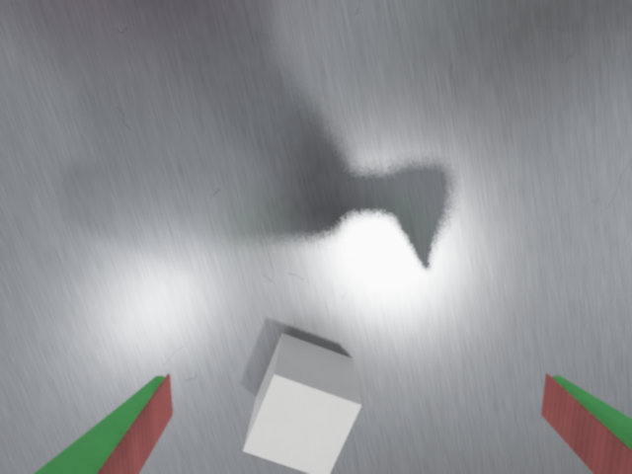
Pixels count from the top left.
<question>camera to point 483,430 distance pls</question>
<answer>Roughly 0.186 meters.</answer>
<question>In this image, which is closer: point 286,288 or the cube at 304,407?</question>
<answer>The cube at 304,407 is closer to the camera.</answer>
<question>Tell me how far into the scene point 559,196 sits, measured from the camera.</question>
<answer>Estimated at 0.164 meters.</answer>
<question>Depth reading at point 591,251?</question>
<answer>Its depth is about 0.169 meters.</answer>
